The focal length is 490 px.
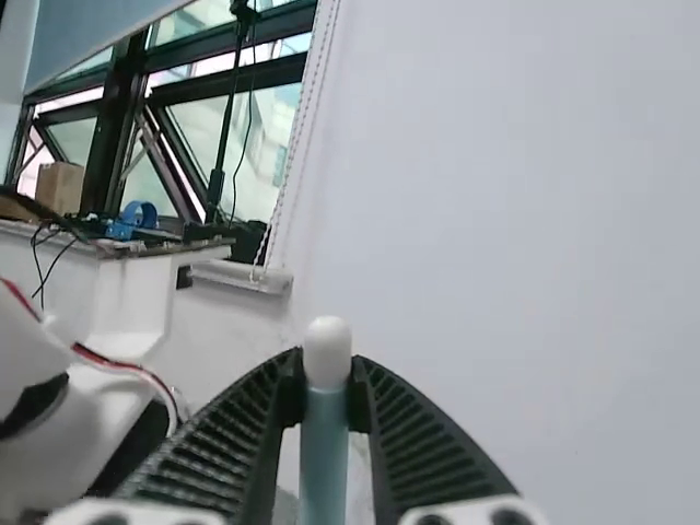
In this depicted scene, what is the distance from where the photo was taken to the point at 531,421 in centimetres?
44.2

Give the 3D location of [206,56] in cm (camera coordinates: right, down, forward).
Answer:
(-37.3, -49.8, 119.3)

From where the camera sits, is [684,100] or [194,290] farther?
[194,290]

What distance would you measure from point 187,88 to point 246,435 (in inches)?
52.01

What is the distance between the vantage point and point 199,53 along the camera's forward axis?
3.926 feet

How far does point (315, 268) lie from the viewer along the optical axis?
0.637m

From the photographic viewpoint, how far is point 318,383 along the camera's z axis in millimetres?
119

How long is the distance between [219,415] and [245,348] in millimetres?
604

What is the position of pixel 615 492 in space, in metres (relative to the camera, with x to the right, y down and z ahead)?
(0.202, 0.182, 0.393)

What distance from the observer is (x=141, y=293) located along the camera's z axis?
6.90 inches

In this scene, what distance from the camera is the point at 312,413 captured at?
0.398 ft

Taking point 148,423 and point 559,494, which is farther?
point 559,494

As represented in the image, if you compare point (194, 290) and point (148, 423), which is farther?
point (194, 290)

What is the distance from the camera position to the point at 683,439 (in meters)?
0.374

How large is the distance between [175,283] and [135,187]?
4.470 feet

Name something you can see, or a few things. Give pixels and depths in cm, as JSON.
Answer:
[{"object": "blue pen", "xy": [325, 461], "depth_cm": 12.5}]

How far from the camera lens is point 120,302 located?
0.177 m

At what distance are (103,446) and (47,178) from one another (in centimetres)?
136.3
